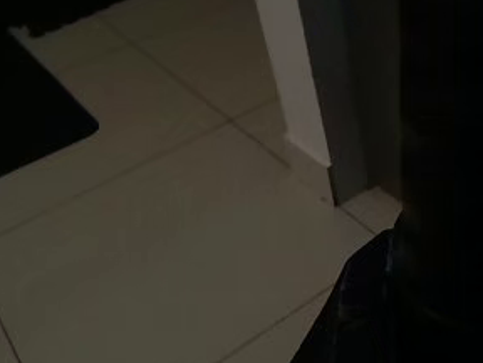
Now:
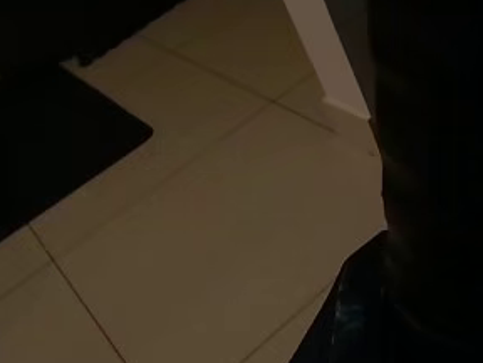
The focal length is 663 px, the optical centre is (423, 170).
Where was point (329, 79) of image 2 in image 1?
[295, 118]
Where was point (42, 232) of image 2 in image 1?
out of view
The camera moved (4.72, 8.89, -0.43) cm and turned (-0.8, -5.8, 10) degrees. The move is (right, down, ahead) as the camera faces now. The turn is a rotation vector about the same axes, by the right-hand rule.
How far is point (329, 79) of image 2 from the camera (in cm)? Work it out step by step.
Same point in image 1: (295, 118)
Lens distortion: small
Corrected for the turn = (295, 118) rotated by (0.8, 5.8, -10) degrees = (355, 126)
Disparity in y = 126 − 79 = 47 px
Pixels from centre = 126 − 170 = -44 px
Depth = (focal length × move down − pixels from centre × move ahead) ÷ disparity = (663 × 8.89 − (-44) × (-0.43)) ÷ 47 = (5894.07 − 18.92) ÷ 47 = 5875.15 ÷ 47 = 125.0 cm
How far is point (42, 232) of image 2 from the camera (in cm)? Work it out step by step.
Same point in image 1: out of view, so can't triangulate
Depth by eye ≈ 134.5 cm
